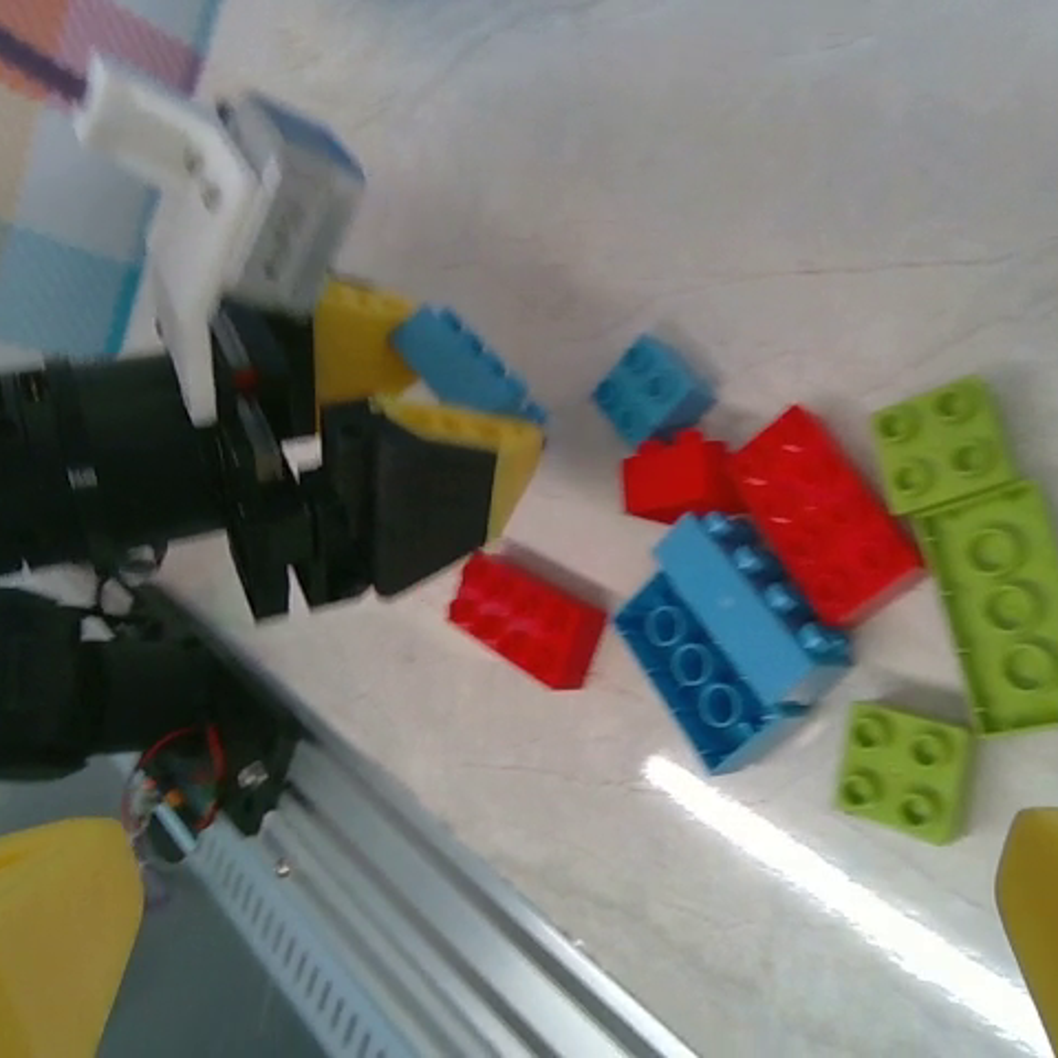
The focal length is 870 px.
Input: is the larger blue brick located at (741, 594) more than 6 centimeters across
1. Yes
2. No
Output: 2
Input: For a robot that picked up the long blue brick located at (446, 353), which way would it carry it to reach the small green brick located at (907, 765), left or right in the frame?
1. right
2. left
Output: 1
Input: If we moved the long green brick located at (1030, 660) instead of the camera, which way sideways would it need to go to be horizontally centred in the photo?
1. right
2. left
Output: 2
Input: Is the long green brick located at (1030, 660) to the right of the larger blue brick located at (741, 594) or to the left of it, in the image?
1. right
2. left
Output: 1
